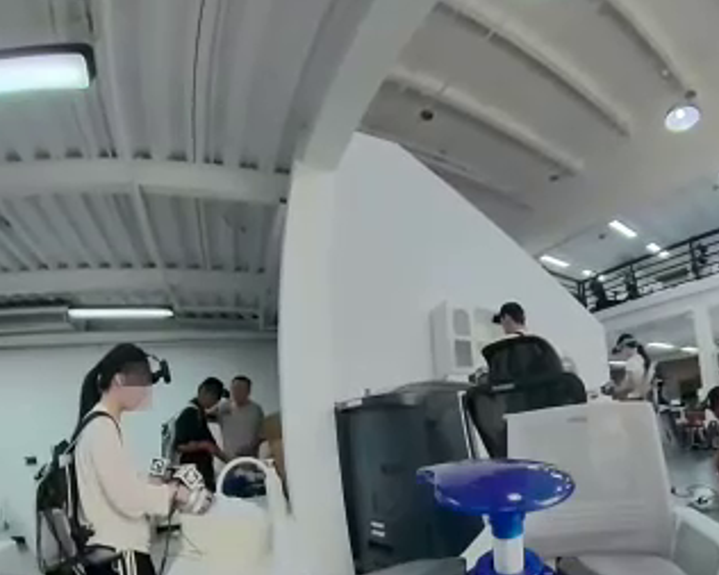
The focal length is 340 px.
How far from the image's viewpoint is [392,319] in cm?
289.1

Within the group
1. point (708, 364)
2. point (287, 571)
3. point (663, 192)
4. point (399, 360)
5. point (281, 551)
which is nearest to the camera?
point (287, 571)

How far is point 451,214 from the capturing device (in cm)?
355.2

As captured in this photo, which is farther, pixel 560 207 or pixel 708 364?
pixel 560 207

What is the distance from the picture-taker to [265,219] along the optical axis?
3183mm

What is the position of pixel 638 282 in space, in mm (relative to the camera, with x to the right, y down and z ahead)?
(4803, -392, 4907)

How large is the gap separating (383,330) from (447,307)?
0.579 m

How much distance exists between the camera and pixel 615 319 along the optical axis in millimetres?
4955

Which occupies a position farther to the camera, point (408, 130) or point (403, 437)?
point (408, 130)

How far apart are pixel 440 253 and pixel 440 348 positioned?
3.084 ft

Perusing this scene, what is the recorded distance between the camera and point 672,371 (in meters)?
4.192

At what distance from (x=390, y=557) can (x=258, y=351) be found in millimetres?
3813

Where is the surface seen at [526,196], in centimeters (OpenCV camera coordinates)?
(337.0, -212.6, 699.9)

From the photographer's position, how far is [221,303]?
14.811ft

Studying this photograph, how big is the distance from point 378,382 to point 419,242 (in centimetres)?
136.6

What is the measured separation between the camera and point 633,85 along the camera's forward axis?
14.369 ft

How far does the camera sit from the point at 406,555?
46.09 inches

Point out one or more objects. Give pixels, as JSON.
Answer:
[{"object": "blue pump", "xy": [497, 487]}]
